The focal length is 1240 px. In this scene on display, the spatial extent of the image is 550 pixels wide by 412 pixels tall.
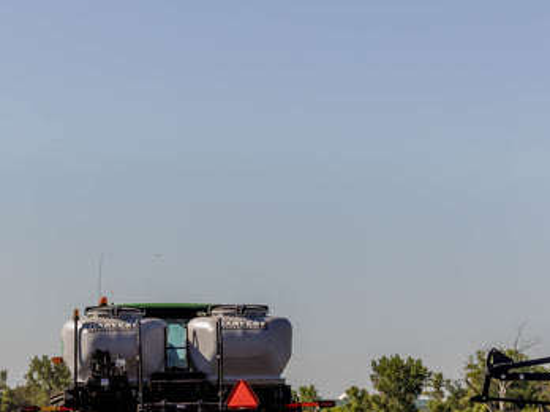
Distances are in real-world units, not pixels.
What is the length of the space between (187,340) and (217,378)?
0.81 meters

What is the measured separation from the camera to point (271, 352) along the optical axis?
18.5m

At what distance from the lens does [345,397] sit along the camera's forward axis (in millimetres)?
71047

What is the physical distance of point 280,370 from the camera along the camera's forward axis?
737 inches

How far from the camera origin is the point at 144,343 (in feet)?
60.1

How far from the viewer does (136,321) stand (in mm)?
18599

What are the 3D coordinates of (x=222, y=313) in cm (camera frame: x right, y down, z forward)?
(-81, 165, 1900)

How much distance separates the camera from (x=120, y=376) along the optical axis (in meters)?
18.0

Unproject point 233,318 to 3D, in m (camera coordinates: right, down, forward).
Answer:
(-0.63, 1.69, 18.59)

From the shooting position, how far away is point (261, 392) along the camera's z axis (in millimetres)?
18871

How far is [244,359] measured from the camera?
18.4 meters

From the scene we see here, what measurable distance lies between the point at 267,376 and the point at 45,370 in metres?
48.2

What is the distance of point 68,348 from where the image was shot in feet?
60.8

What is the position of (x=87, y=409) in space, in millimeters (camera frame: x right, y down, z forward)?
(-2807, 3063, 18423)

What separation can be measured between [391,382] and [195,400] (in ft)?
157
